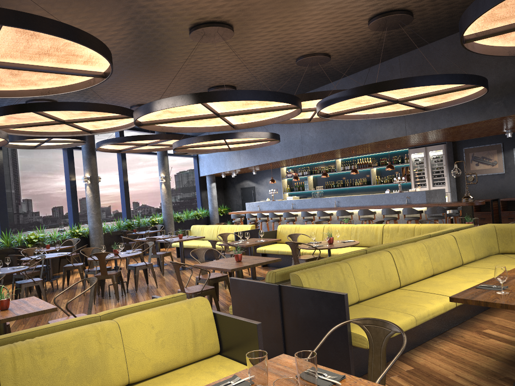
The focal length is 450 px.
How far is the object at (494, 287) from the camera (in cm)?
362.9
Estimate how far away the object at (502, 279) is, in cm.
345.8
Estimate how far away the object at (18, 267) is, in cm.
789.6
